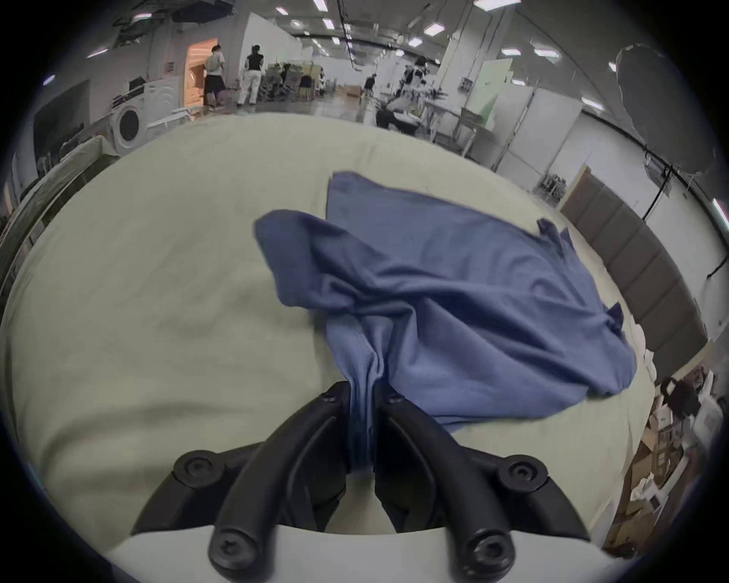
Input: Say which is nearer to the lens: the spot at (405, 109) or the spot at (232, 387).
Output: spot at (232, 387)
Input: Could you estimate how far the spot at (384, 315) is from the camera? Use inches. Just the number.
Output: 5.4
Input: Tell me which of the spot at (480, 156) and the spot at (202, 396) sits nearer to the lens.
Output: spot at (202, 396)
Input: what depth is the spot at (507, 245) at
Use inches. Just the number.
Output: 9.7
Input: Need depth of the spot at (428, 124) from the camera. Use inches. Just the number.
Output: 125.5
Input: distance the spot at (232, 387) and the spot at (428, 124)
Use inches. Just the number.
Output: 184.0
